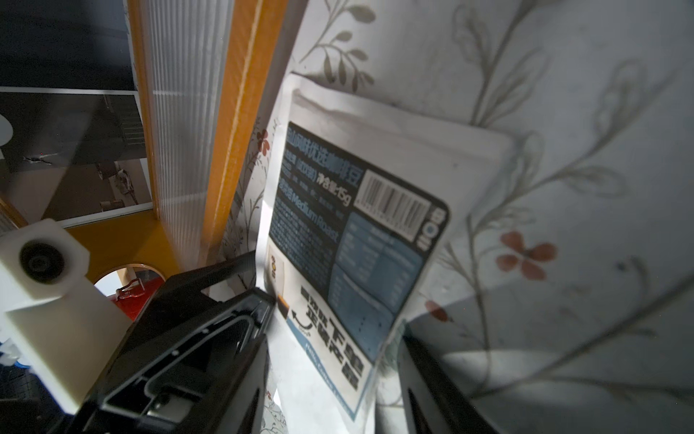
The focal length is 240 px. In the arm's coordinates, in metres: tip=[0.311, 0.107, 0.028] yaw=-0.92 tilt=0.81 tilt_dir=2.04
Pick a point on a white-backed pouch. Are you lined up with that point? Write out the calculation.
White-backed pouch: at (379, 175)
Where the gripper would land if it went straight down: (344, 346)
Offset right in the image ≈ 0.004 m
Offset up in the image ≈ 0.063 m
Image right, in the arm's axes = (cos(yaw), sin(yaw)) = (cos(-0.92), sin(-0.92)) = (0.606, -0.796)
Image up, in the arm's axes = (-sin(yaw), cos(yaw)) = (0.796, 0.606)
Move = offset right × image right + offset up × image up = 0.004 × (0.606, -0.796) + 0.063 × (0.796, 0.606) = (0.053, 0.035) m
New position = tip + move = (0.311, 0.107) + (0.053, 0.035) = (0.364, 0.142) m
Distance to move = √(0.053² + 0.035²) = 0.064 m
Lined up (within 0.02 m)? 0.064 ≥ 0.02, so no
